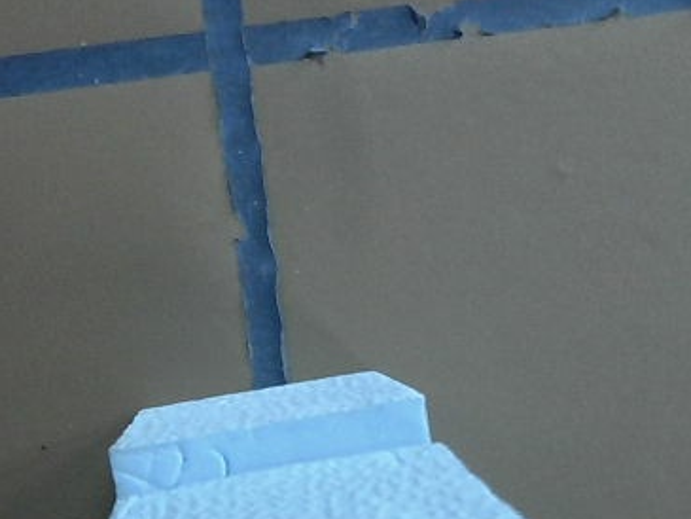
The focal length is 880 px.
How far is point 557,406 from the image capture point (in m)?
0.229

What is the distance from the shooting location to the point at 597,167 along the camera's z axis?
233mm

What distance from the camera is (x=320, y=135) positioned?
0.224 metres

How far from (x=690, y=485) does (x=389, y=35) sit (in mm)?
139

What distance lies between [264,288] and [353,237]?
26mm

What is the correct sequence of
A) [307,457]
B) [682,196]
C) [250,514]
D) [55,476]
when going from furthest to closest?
[682,196], [55,476], [307,457], [250,514]

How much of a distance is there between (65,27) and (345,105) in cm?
7.2

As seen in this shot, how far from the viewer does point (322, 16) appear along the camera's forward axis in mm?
226

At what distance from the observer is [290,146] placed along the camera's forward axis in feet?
0.732

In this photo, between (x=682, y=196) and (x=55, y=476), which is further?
(x=682, y=196)

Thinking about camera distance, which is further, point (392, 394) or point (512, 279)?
point (512, 279)

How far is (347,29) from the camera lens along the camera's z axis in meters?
0.226

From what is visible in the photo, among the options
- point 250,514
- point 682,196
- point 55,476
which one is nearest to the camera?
point 250,514

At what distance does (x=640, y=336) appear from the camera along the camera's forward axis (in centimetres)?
23.3

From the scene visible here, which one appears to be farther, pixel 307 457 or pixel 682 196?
pixel 682 196

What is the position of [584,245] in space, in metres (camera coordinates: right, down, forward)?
(0.061, -0.003, 0.232)

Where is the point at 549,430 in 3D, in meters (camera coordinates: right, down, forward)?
(0.052, 0.044, 0.229)

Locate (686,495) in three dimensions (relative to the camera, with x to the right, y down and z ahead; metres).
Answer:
(0.088, 0.061, 0.233)

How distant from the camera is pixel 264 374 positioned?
8.66 inches

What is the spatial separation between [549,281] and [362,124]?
0.062 metres

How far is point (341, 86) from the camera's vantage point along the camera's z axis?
225 mm

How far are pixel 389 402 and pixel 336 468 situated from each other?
0.079ft

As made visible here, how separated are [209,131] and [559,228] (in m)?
0.092
